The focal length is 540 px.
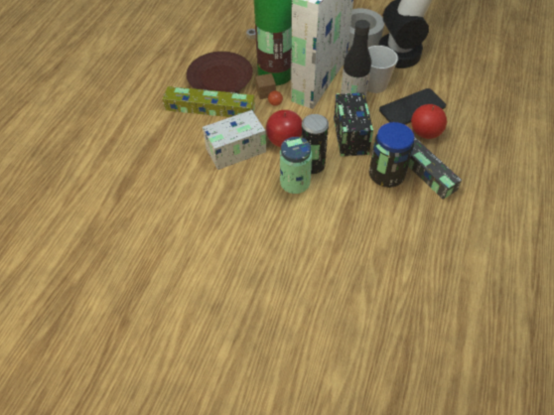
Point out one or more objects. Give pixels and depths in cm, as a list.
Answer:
- jar (391, 154): 103.5 cm
- cube (265, 85): 125.2 cm
- box (207, 101): 122.5 cm

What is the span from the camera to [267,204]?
1.104 meters

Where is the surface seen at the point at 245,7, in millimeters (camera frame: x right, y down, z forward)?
(-87, -563, 1498)

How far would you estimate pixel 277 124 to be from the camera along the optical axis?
1135 millimetres

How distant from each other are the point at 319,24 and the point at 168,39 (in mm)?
511

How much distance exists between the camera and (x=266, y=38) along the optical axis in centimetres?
119.9

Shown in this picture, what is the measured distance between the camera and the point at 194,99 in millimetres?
1230

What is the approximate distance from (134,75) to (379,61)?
1.982ft

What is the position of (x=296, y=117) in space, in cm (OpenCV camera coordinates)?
(4.2, -19.3, 114.5)

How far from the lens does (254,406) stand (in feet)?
2.868

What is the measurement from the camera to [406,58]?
1.313 metres

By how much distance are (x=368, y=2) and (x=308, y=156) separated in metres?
0.706

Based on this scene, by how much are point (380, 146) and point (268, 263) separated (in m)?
0.314

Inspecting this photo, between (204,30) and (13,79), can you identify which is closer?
(13,79)

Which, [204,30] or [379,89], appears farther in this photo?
[204,30]

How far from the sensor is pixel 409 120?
1.224 m

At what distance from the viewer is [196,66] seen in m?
1.333

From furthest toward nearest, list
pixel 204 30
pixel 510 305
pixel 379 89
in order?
pixel 204 30, pixel 379 89, pixel 510 305
